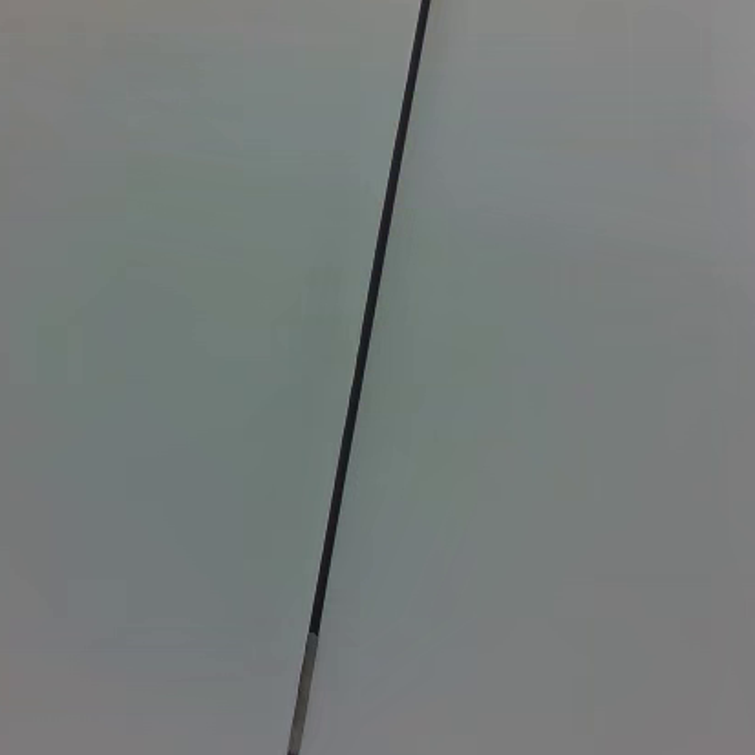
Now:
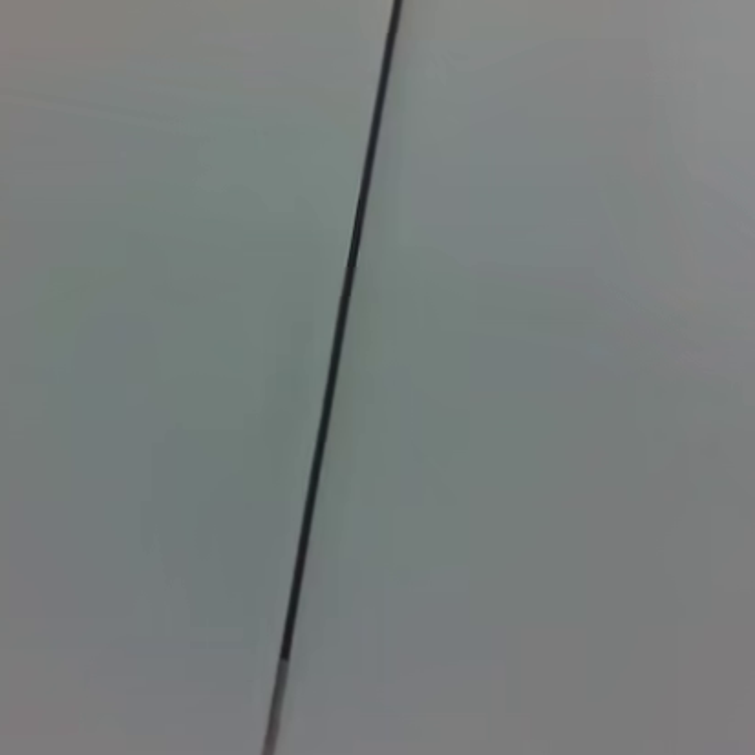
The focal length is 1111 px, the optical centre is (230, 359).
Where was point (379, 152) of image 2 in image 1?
[421, 91]
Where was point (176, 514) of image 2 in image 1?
[201, 477]
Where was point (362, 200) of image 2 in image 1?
[403, 143]
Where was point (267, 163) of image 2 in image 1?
[301, 102]
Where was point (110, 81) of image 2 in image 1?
[133, 13]
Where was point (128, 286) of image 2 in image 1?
[152, 233]
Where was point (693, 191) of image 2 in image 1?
out of view
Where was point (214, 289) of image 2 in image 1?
[243, 238]
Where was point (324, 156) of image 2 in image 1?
[362, 95]
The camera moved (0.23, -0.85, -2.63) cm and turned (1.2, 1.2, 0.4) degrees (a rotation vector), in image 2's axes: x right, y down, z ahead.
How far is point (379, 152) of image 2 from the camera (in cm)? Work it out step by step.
Match in image 1: (421, 91)
Lens distortion: small
With the camera's turn undone = (421, 91) rotated by (-1.2, -1.2, -0.4) degrees = (394, 115)
Shift in y = 115 - 152 = -37 px
Pixels from centre = 115 - 359 = -244 px
Depth = (focal length * move down - pixels from centre * move ahead) / shift = (1111 * (-0.85) - (-244) * (-2.63)) / (-37) = (-944.35 - 641.72) / (-37) = -1586.07 / (-37) = 42.9 cm
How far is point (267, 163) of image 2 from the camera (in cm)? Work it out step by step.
Match in image 1: (301, 102)
Lens distortion: small
With the camera's turn undone = (301, 102) rotated by (-1.2, -1.2, -0.4) degrees = (276, 126)
Shift in y = 126 - 163 = -37 px
Pixels from centre = 126 - 359 = -233 px
Depth = (focal length * move down - pixels from centre * move ahead) / shift = (1111 * (-0.85) - (-233) * (-2.63)) / (-37) = (-944.35 - 612.79) / (-37) = -1557.14 / (-37) = 42.1 cm
